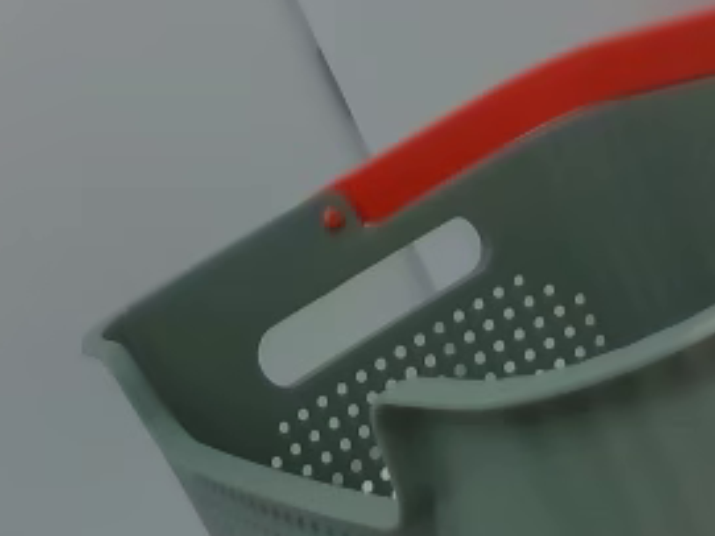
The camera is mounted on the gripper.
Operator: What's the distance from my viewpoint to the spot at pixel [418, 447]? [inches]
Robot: About 14.1 in.
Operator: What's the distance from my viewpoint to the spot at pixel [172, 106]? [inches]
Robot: About 35.6 in.
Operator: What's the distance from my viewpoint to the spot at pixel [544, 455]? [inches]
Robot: About 12.8 in.
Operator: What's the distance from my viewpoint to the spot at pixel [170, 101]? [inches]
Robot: About 35.6 in.
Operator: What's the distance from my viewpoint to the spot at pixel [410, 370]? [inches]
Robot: About 26.5 in.
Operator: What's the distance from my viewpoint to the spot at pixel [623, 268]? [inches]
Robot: About 27.3 in.
